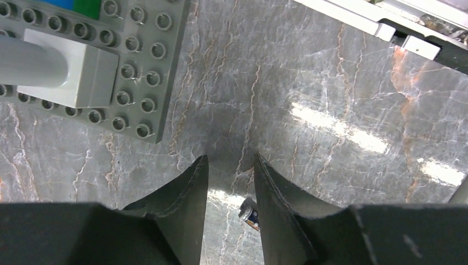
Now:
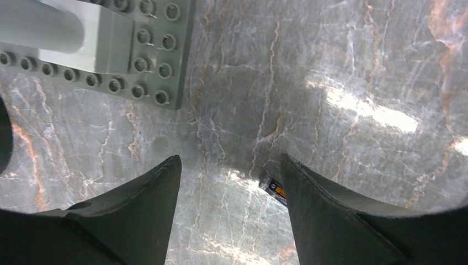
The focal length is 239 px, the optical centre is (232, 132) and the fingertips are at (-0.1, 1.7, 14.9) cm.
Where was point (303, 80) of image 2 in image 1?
[281, 120]
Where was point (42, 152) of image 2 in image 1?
[10, 178]
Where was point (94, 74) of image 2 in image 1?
[75, 108]
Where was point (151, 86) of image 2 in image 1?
[133, 119]
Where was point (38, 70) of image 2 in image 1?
[13, 96]
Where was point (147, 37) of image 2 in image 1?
[132, 72]
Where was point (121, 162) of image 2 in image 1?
[97, 191]
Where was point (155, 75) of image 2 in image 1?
[138, 108]
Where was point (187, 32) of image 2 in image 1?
[171, 69]
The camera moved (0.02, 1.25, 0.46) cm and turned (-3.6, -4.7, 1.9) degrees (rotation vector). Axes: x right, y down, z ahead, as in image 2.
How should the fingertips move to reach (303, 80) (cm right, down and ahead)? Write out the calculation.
Match in image 1: (281, 120)
Lens distortion: small
Without the rotation = (281, 120) rotated by (3.6, 4.7, -1.9) degrees = (301, 102)
Parallax in y = 102 - 80 = 22 px
Pixels from centre = 102 - 132 = -30 px
Depth = (focal length · move down - pixels from centre · move ahead) / parallax = (239 · 1.25 - (-30) · 0.46) / 22 = (298.75 - (-13.8)) / 22 = 312.55 / 22 = 14.2 cm
Right of the camera = (x - centre x) · depth / focal length = (303 - 232) · 14.2 / 239 = 4.2 cm
Down from the camera = (y - centre y) · depth / focal length = (80 - 132) · 14.2 / 239 = -3.1 cm
From the fingertips = (right, down, depth) - fingertips = (4.2, -3.1, 14.2) - (-0.1, 1.7, 14.9) = (4.3, -4.8, -0.7) cm
Is that point where the fingertips would close? no
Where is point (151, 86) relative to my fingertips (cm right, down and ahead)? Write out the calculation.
Match in image 1: (133, 119)
Lens distortion: small
Without the rotation = (133, 119) rotated by (3.6, 4.7, -1.9) degrees = (154, 107)
Parallax in y = 107 - 86 = 21 px
Pixels from centre = 107 - 132 = -25 px
Depth = (focal length · move down - pixels from centre · move ahead) / parallax = (239 · 1.25 - (-25) · 0.46) / 21 = (298.75 - (-11.5)) / 21 = 310.25 / 21 = 14.8 cm
Right of the camera = (x - centre x) · depth / focal length = (151 - 232) · 14.8 / 239 = -5.0 cm
Down from the camera = (y - centre y) · depth / focal length = (86 - 132) · 14.8 / 239 = -2.8 cm
From the fingertips = (right, down, depth) - fingertips = (-5.0, -2.8, 14.8) - (-0.1, 1.7, 14.9) = (-4.9, -4.5, -0.1) cm
Is that point where the fingertips would close? no
